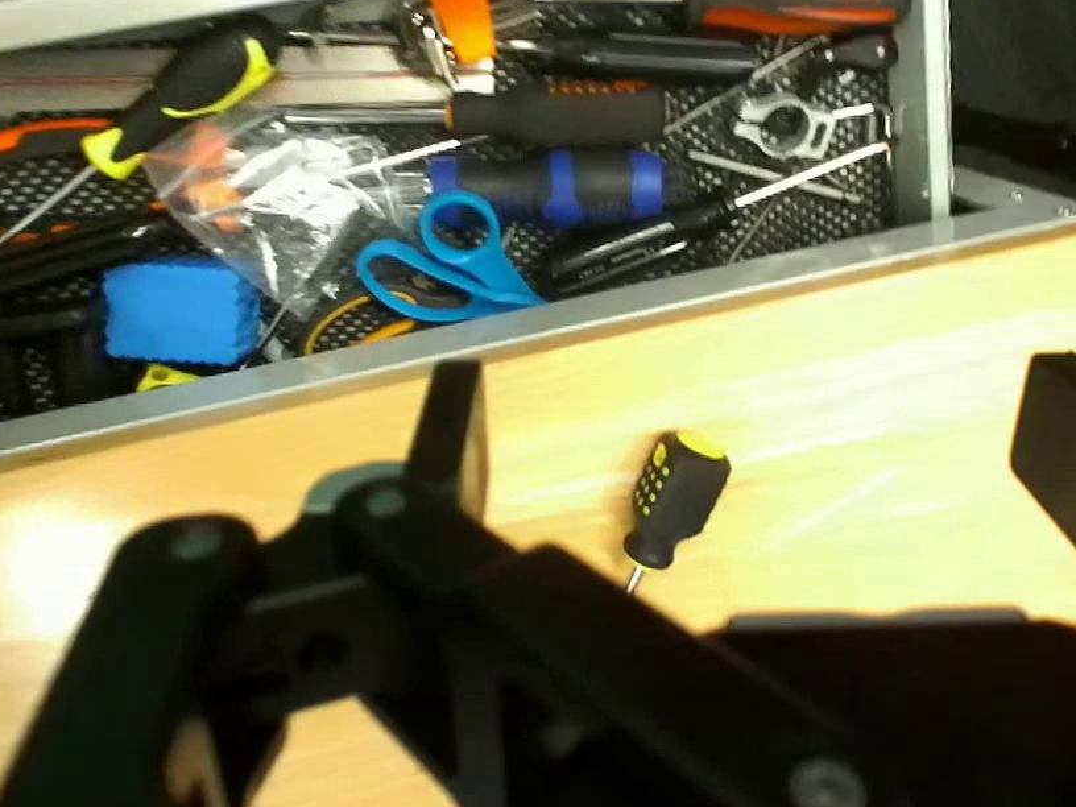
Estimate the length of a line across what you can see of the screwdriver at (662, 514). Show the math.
Actual size ≈ 3.4 cm
Opposite edges: (631, 501), (702, 531)
Size in pixels = √((702 - 631)² + (531 - 501)²) = 77 px
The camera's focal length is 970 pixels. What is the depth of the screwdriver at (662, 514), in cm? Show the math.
Depth = focal length × actual size / size in pixels = 970 × 3.4 / 77 = 42.8 cm
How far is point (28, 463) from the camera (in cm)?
40.1
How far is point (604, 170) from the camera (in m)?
0.483
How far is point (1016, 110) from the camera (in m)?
1.362
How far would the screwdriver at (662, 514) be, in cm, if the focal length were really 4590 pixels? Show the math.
Depth = focal length × actual size / size in pixels = 4590 × 3.4 / 77 = 202.7 cm
